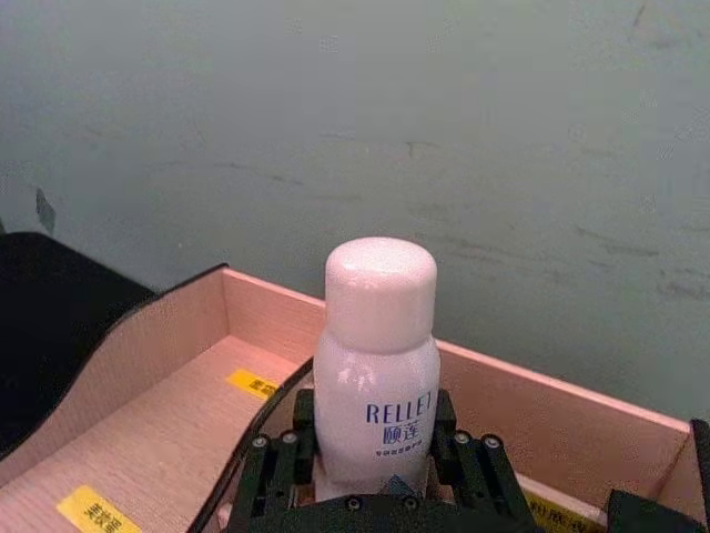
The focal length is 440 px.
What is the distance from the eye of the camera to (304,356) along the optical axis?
0.286 meters

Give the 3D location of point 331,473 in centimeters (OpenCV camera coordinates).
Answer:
(-0.7, 6.8, 14.2)

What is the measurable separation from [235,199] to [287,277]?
8.5 centimetres

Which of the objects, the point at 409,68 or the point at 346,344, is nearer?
the point at 346,344

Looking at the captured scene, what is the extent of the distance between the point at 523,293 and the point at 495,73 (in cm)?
13.0

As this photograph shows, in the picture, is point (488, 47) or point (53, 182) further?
point (53, 182)

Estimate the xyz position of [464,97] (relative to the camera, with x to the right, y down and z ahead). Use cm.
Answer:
(6.4, -9.7, 24.8)

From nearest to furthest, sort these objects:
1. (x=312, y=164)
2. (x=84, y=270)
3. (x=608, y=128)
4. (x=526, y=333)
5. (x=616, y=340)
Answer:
(x=608, y=128), (x=616, y=340), (x=526, y=333), (x=312, y=164), (x=84, y=270)

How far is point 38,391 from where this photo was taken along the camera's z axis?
15.11 inches

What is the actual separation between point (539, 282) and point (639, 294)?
0.169 feet

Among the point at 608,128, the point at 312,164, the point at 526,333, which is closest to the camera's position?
the point at 608,128

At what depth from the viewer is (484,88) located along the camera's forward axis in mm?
240

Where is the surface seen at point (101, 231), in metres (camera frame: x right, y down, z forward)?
(-0.333, -0.047, 0.576)

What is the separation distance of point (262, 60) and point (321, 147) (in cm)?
7.8

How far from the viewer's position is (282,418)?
204 mm

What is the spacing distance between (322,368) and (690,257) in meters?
0.199

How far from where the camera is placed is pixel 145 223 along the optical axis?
1.651 ft

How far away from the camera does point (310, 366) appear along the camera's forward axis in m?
0.217

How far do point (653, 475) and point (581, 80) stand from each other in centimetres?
18.6

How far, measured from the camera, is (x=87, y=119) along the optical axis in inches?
19.41

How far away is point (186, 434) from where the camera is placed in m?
0.238

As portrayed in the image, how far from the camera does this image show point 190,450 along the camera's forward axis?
22.9 cm

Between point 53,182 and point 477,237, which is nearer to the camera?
point 477,237
